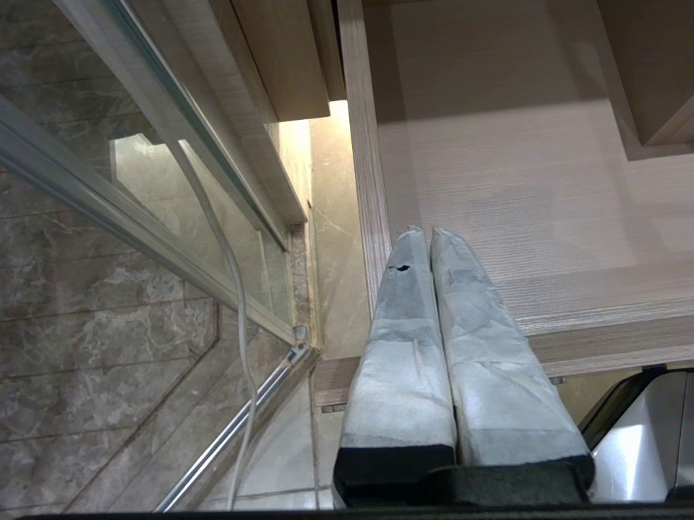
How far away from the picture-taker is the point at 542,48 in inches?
17.97

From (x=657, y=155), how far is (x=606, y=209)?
79 millimetres

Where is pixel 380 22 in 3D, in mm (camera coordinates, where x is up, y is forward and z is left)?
(246, 481, -35)

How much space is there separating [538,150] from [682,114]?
0.392ft

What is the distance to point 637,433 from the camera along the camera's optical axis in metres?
0.358

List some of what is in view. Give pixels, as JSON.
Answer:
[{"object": "glass panel", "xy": [68, 188]}]

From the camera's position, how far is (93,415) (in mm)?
611

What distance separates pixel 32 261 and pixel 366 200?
616mm

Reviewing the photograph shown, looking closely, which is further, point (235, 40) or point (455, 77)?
point (455, 77)

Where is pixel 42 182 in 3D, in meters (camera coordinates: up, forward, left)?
(0.031, 0.193, 0.120)

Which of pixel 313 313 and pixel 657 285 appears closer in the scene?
pixel 657 285

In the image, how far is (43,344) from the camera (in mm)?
650

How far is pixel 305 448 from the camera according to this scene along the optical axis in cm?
59.8

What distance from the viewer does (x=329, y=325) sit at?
650mm

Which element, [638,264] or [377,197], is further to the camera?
[638,264]

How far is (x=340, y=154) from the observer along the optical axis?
28.93 inches

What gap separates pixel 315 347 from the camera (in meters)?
0.604

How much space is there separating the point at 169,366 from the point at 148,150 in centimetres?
42.3
